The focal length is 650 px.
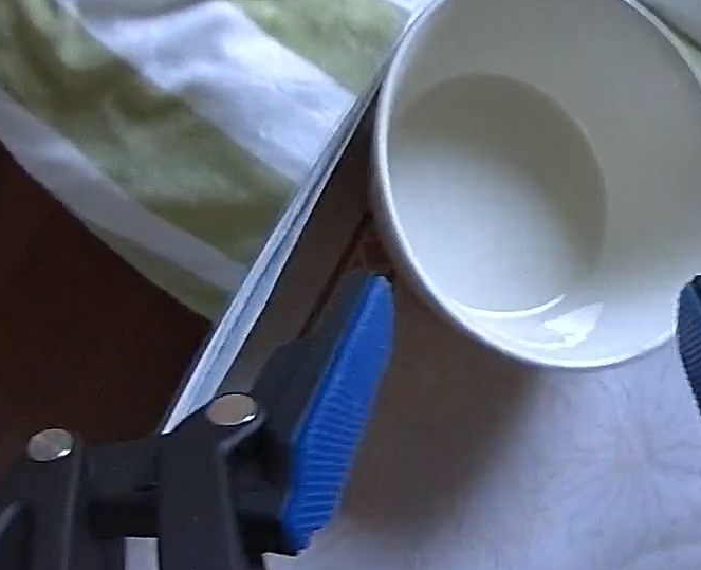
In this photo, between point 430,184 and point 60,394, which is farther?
point 60,394

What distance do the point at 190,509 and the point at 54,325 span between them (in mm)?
921

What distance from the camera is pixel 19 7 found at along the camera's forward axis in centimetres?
36.9

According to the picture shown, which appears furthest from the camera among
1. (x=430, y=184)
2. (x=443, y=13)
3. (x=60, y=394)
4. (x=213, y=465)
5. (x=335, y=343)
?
(x=60, y=394)

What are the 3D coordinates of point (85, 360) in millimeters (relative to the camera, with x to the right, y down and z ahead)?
(-394, 127, 902)

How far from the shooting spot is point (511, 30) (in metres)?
0.192

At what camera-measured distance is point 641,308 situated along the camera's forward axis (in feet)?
0.644

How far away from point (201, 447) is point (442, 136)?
155 mm

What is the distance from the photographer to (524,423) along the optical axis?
23.0 centimetres

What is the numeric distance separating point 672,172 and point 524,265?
0.061 meters

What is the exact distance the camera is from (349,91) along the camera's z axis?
418 millimetres

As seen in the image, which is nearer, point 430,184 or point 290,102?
point 430,184

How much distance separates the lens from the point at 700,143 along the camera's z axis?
0.187m

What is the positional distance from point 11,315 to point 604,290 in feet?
2.954

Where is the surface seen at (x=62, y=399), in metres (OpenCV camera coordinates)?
(-0.430, 0.186, 0.890)

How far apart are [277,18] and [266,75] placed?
40 mm

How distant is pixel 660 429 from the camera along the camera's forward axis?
0.243m

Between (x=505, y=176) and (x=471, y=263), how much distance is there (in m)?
0.034

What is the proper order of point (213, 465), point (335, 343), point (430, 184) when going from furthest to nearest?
point (430, 184)
point (335, 343)
point (213, 465)

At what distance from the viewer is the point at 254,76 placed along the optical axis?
1.343ft

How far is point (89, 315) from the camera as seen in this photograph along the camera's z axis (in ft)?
2.982

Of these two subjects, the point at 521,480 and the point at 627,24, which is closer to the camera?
the point at 627,24

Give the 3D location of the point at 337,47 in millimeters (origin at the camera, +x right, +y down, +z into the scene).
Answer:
(-12, -158, 419)
